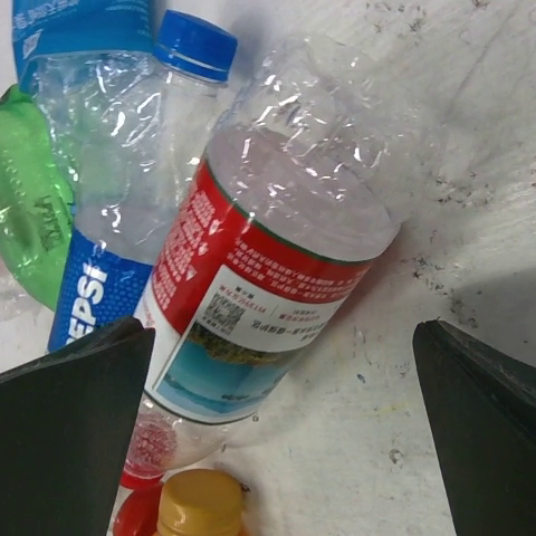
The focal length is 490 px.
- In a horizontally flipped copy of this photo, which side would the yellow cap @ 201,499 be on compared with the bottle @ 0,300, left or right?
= left
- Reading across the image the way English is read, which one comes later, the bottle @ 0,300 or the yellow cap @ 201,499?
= the yellow cap
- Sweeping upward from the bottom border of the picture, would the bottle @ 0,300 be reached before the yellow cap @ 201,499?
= no
